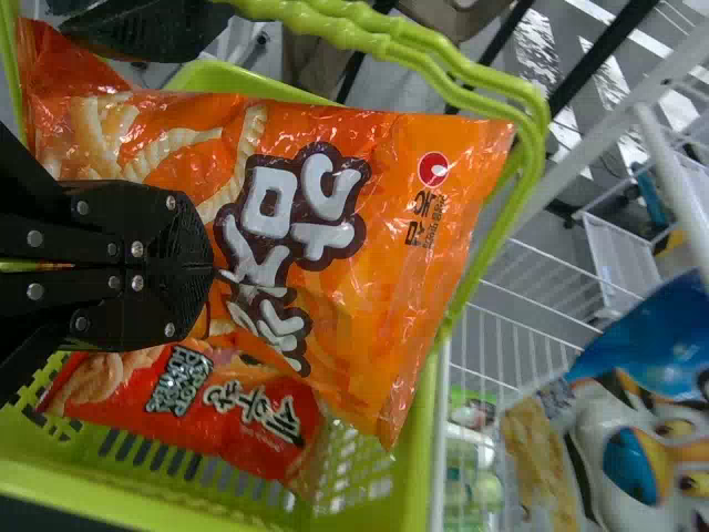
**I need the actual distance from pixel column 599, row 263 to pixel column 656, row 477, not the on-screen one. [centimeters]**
170.6 centimeters

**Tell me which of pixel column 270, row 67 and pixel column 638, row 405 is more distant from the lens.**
pixel column 270, row 67

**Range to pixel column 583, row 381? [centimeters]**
39.5 centimeters

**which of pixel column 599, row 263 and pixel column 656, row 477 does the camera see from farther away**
pixel column 599, row 263

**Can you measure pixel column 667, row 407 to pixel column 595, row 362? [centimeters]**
7.5 centimeters

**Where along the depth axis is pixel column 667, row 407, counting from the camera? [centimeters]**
33.4 centimeters

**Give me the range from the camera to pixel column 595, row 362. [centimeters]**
40.5 centimeters

